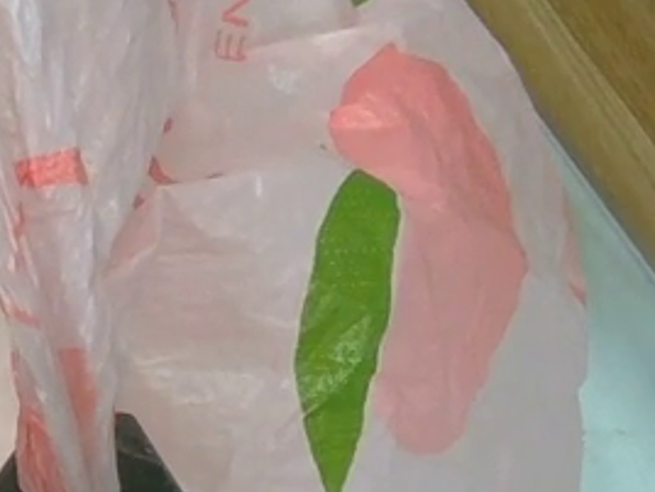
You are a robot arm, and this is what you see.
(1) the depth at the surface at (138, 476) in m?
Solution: 0.112m.
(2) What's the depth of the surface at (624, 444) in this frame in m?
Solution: 0.353m.
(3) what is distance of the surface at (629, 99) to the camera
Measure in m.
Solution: 0.356m.
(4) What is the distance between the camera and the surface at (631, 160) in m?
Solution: 0.354m.
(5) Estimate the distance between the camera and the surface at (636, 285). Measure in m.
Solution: 0.359m.
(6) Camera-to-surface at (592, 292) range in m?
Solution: 0.357m.
